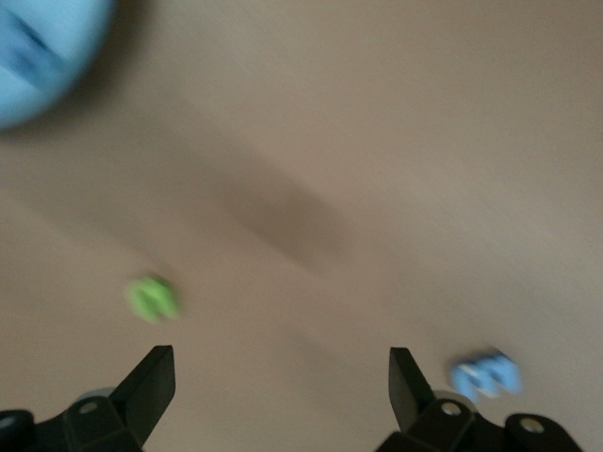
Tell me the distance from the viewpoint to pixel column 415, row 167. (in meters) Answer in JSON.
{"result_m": 0.208}
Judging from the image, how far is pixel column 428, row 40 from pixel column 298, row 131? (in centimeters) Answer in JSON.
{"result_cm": 8.3}
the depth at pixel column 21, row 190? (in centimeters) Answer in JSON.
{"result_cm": 22.8}
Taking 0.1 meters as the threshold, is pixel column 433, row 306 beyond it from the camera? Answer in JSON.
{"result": true}
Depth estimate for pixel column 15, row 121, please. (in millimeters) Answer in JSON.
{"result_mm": 216}
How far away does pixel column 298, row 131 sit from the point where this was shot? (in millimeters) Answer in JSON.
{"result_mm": 208}
